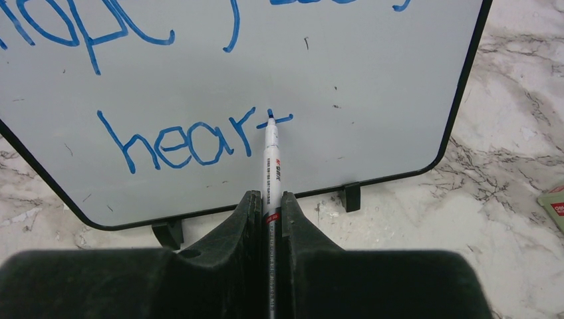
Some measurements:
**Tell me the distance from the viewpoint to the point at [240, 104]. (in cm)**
18.3 centimetres.

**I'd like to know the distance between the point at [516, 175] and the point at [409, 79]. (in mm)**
183 millimetres.

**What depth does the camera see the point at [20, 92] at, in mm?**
157 millimetres.

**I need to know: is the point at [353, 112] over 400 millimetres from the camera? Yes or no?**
No.

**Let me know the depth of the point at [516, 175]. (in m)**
0.279 metres.

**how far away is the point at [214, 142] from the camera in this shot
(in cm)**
19.9 centimetres.

